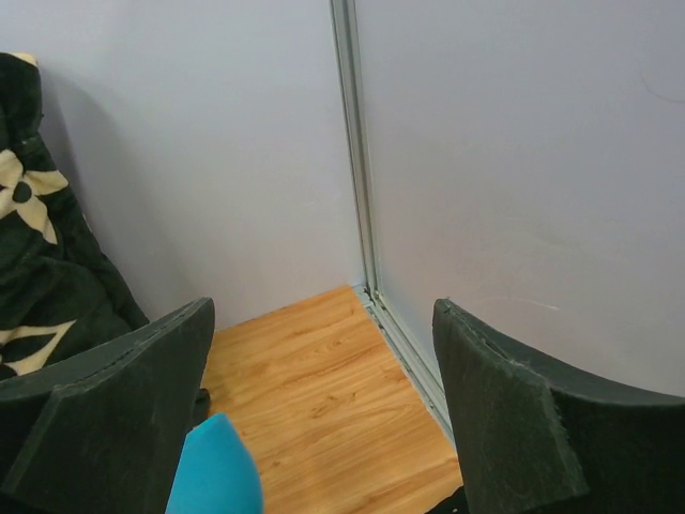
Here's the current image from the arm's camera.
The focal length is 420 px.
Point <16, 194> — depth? 487mm
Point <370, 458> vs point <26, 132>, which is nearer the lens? Point <26, 132>
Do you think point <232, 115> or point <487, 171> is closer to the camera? Point <487, 171>
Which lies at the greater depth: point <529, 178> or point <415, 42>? Point <415, 42>
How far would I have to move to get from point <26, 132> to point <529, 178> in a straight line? 565mm
